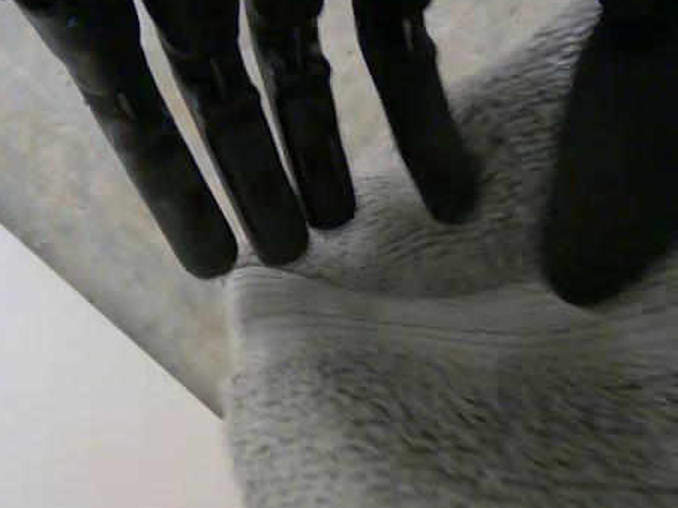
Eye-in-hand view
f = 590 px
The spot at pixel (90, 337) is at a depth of 468 mm.
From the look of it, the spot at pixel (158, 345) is 493 mm from the camera.
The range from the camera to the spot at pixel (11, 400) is 423 mm.
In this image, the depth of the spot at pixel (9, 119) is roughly 501 mm.
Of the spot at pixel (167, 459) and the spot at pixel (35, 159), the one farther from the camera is the spot at pixel (35, 159).
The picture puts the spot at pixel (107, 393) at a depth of 444 mm.
